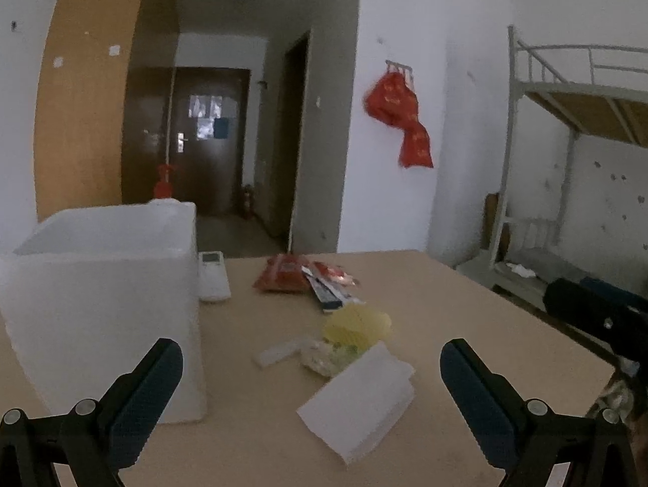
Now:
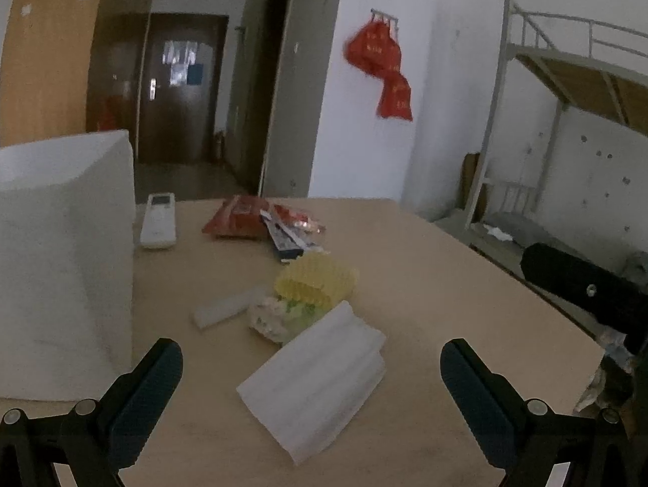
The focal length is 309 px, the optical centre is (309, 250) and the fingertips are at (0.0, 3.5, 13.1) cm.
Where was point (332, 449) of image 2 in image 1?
[374, 454]
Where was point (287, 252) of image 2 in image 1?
[328, 303]
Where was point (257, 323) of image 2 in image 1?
[310, 362]
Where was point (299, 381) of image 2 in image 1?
[346, 404]
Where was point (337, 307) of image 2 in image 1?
[374, 346]
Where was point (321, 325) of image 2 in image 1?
[361, 360]
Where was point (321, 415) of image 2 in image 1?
[364, 428]
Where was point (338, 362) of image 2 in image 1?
[376, 388]
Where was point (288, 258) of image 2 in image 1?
[330, 309]
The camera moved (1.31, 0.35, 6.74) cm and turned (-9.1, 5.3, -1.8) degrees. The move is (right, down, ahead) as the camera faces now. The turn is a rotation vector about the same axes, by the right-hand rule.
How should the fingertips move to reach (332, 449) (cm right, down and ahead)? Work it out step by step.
Match in image 1: (374, 454)
Lens distortion: too large to triangulate
Estimated depth ≈ 17.4 cm
Right of the camera ≈ 1.5 cm
Down from the camera ≈ 13.1 cm
From the fingertips = (right, down, depth) - fingertips = (1.5, 13.1, 17.4) - (0.0, 3.5, 13.1) = (1.5, 9.6, 4.3) cm
Between the fingers? no
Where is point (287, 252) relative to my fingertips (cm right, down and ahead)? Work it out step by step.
Match in image 1: (328, 303)
Lens distortion: too large to triangulate
Estimated depth ≈ 39.0 cm
Right of the camera = (x - centre x) × depth / focal length = (287 - 309) × 39.0 / 309 = -2.8 cm
Down from the camera = (y - centre y) × depth / focal length = (252 - 250) × 39.0 / 309 = 0.3 cm
From the fingertips = (right, down, depth) - fingertips = (-2.8, 0.3, 39.0) - (0.0, 3.5, 13.1) = (-2.8, -3.2, 25.9) cm
Between the fingers? no
